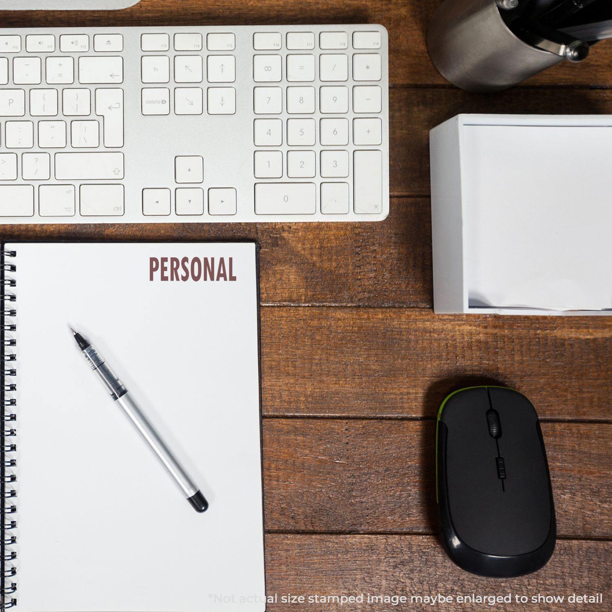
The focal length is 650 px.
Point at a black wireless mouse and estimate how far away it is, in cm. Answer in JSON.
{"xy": [494, 482], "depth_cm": 37.7}
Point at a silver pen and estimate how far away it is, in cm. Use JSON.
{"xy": [142, 424], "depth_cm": 38.6}
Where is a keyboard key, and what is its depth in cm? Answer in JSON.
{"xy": [89, 166], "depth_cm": 36.9}
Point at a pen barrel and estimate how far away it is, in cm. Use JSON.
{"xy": [157, 445], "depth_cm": 38.6}
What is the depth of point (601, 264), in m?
0.368
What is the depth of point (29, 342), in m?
0.392
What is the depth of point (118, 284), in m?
0.393
